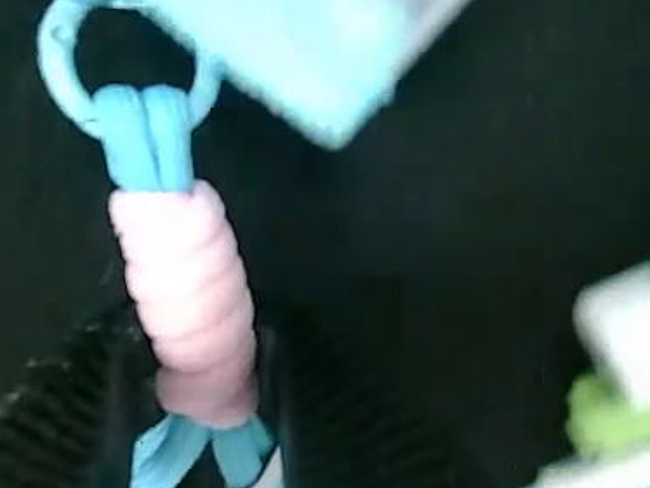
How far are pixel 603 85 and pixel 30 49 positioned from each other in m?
0.090

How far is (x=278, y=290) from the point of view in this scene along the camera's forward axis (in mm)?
141

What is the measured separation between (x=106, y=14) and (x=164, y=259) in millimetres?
41

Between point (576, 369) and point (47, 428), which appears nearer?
point (47, 428)

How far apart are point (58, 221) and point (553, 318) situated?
90mm

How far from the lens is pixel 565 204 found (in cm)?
13.7

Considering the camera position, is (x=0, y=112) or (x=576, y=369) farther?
(x=576, y=369)

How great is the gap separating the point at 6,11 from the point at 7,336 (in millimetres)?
59

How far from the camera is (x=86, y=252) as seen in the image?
0.134 m

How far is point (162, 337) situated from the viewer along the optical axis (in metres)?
0.110

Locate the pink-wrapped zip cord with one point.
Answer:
[185,263]

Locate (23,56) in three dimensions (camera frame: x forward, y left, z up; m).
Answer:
(0.118, 0.047, 0.029)

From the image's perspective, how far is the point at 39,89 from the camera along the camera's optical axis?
121mm

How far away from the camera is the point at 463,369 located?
151 millimetres

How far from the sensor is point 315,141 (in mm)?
129

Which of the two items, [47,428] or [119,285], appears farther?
[119,285]

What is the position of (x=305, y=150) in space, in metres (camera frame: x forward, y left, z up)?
(0.129, 0.003, 0.015)

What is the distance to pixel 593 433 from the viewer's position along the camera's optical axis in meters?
0.148
